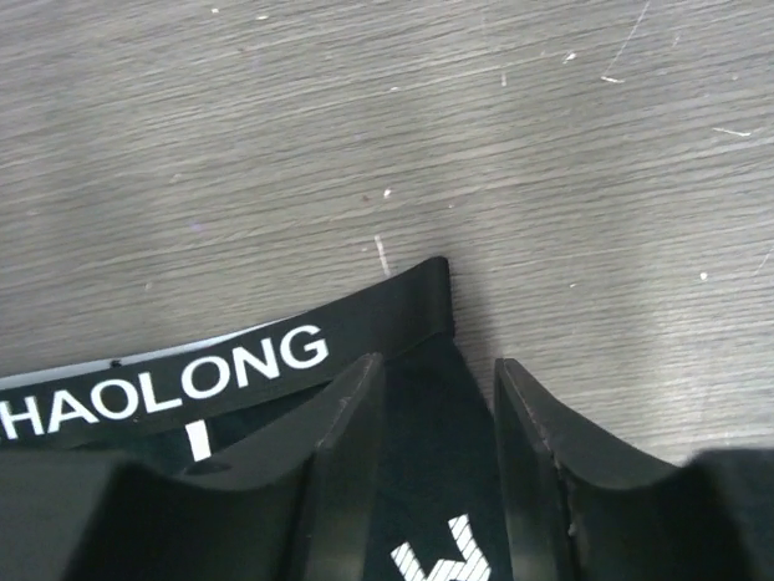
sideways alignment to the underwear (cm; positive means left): 11.5
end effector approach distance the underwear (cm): 3.1
